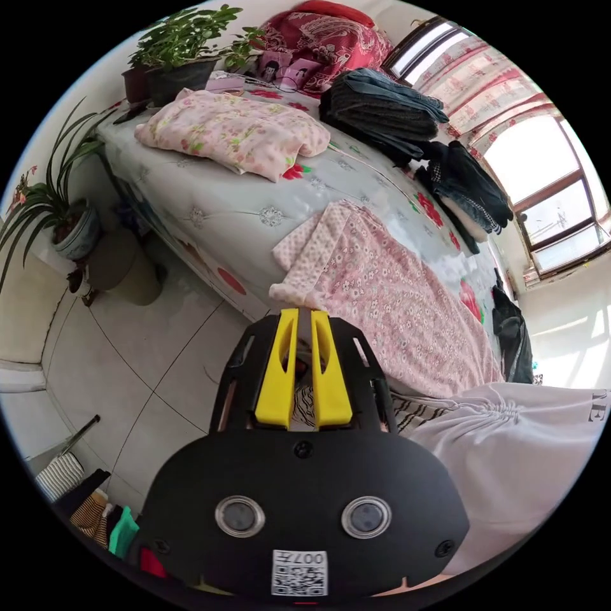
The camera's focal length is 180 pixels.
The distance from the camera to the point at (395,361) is 0.281 meters.
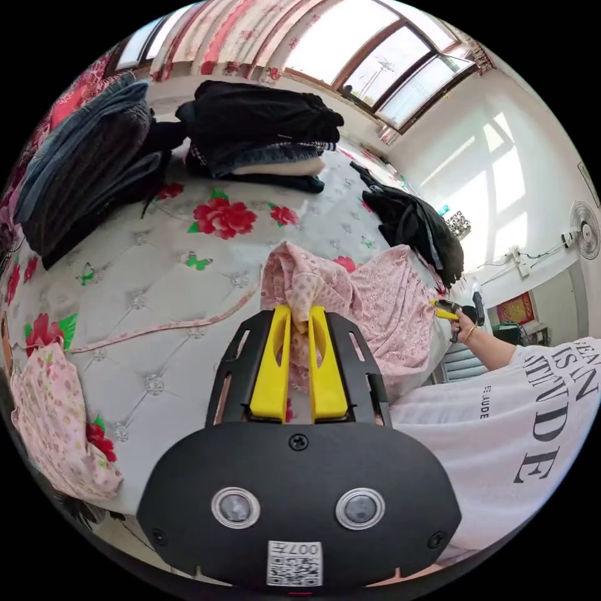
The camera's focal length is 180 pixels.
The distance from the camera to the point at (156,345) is 0.244 meters.
